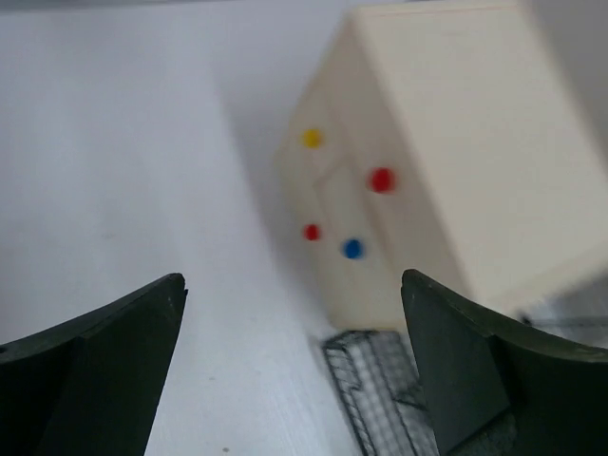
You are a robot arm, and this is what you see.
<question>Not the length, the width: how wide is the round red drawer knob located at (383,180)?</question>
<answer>0.019 meters.</answer>
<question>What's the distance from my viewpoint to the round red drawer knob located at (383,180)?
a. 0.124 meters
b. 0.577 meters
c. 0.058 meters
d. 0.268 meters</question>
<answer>d</answer>
